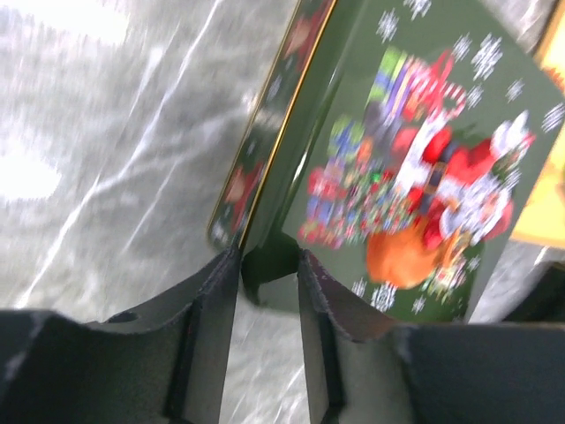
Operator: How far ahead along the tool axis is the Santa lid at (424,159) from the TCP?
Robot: ~4.7 cm
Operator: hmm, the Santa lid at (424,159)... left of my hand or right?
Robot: Right
